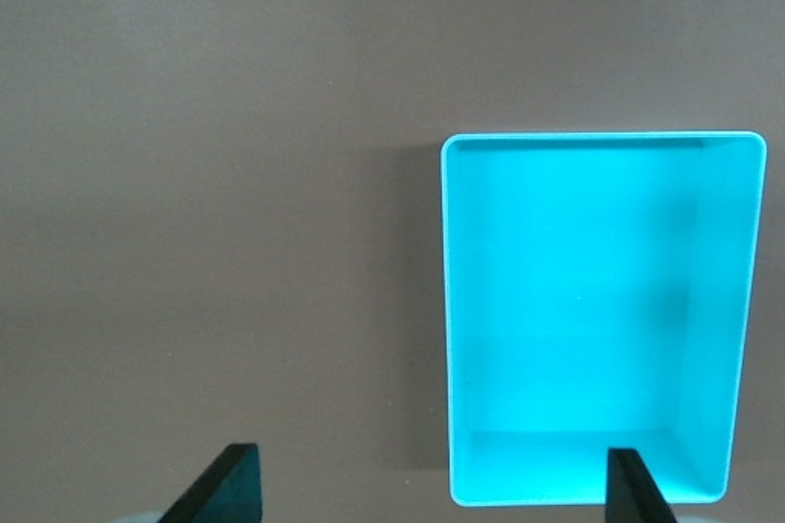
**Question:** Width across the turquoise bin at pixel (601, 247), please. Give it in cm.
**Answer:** That'd be about 26.3 cm.

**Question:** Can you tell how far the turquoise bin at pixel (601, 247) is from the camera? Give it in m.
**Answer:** 0.554 m from the camera.

